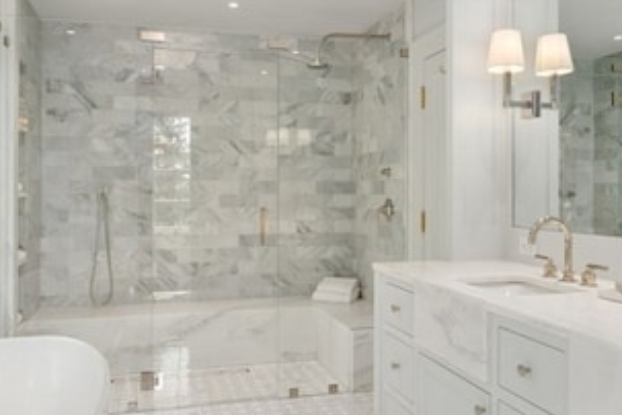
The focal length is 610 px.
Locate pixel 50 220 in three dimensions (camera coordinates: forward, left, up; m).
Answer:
(4.17, 1.75, -0.09)

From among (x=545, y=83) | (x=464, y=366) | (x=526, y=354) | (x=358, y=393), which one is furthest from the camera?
(x=358, y=393)

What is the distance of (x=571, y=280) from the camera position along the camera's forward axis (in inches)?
91.3

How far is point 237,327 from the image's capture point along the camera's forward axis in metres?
4.28

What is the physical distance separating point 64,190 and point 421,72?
251 centimetres

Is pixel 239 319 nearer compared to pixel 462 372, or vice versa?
pixel 462 372

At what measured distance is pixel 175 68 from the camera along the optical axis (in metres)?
4.24

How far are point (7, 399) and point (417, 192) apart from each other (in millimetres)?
2502

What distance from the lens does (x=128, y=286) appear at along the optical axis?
4172mm

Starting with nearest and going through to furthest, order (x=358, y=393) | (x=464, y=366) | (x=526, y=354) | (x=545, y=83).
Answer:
(x=526, y=354), (x=464, y=366), (x=545, y=83), (x=358, y=393)

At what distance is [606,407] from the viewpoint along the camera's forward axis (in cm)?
137

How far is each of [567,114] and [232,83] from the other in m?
2.45

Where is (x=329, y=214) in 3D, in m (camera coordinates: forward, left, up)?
(4.52, -0.15, -0.05)

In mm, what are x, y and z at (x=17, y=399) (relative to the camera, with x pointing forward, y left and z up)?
(2772, 1297, -850)

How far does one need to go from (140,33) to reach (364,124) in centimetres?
170

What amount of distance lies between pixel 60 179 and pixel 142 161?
57 cm

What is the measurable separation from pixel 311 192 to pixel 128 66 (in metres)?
1.54

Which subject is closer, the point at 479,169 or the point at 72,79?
the point at 479,169

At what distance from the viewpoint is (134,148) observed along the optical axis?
13.6 feet

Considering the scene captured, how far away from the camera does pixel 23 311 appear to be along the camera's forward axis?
395cm

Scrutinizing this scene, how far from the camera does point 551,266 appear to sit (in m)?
2.42

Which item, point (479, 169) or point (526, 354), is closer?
point (526, 354)

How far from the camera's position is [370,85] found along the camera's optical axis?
439 cm
